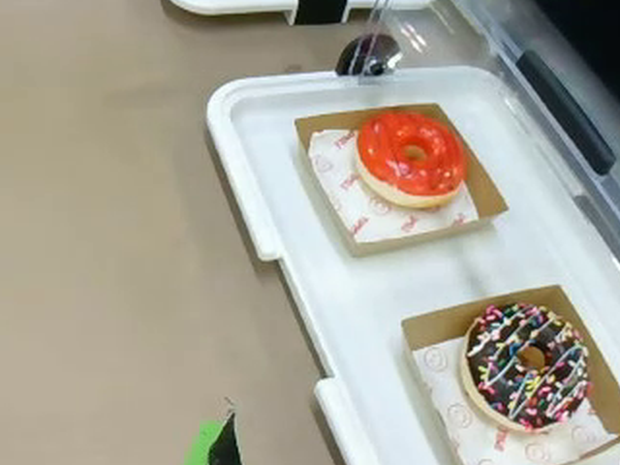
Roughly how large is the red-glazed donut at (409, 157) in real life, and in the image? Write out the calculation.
True span: about 8.9 cm
Edge pixels: (357, 158), (464, 158)
Apparent span = 464 - 357 = 107 px
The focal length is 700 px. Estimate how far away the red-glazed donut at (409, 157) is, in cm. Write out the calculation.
Depth = focal length * true span / apparent span = 700 * 8.9 / 107 = 58.2 cm
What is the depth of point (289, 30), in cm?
67.6
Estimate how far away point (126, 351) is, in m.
0.430
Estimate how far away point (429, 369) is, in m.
0.468
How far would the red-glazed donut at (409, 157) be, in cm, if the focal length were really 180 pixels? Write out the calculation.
Depth = focal length * true span / apparent span = 180 * 8.9 / 107 = 15.0 cm
